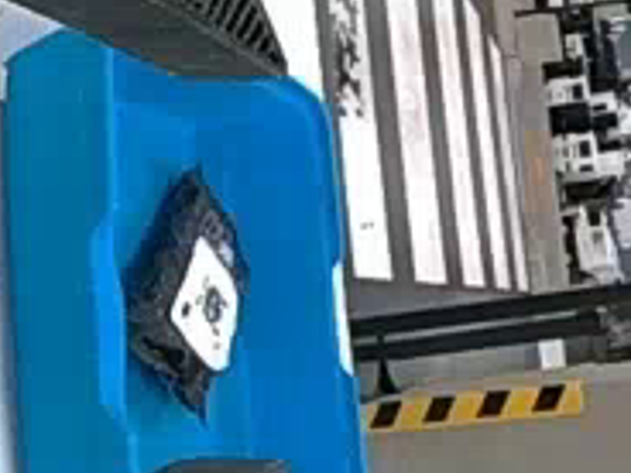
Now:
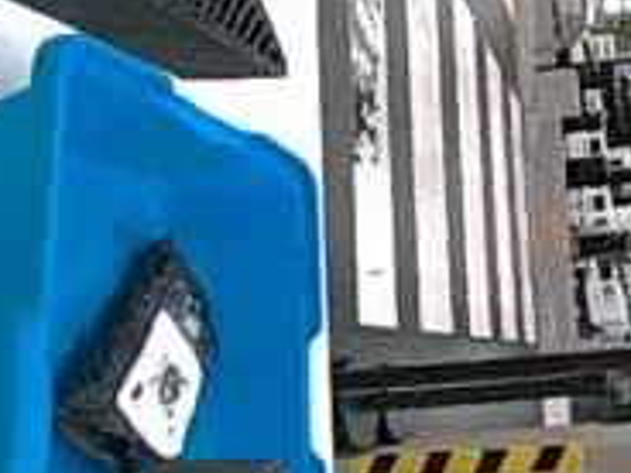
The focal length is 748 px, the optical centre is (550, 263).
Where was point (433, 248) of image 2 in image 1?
[423, 200]
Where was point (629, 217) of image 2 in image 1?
[614, 162]
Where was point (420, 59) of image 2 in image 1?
[398, 9]
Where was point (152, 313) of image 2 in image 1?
[191, 239]
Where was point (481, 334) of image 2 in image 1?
[475, 283]
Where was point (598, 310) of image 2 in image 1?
[588, 256]
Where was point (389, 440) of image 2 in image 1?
[391, 390]
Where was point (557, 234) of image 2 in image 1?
[544, 182]
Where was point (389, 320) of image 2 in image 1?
[383, 272]
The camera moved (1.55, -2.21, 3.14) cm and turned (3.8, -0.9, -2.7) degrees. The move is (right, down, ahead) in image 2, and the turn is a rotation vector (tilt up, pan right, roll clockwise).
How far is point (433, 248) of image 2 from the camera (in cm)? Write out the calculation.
Match in image 1: (423, 200)
Lens distortion: small
With the camera's turn undone = (423, 200) rotated by (-3.8, 0.9, 2.7) degrees = (437, 244)
Shift in x = 437 − 433 = 4 px, too small to triangulate
Depth ≈ 374.4 cm
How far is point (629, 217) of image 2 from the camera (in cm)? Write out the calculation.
Match in image 1: (614, 162)
Lens distortion: small
With the camera's turn undone = (614, 162) rotated by (-3.8, 0.9, 2.7) degrees = (629, 215)
Shift in y = 215 − 217 = -2 px, too small to triangulate
Depth ≈ 854.1 cm
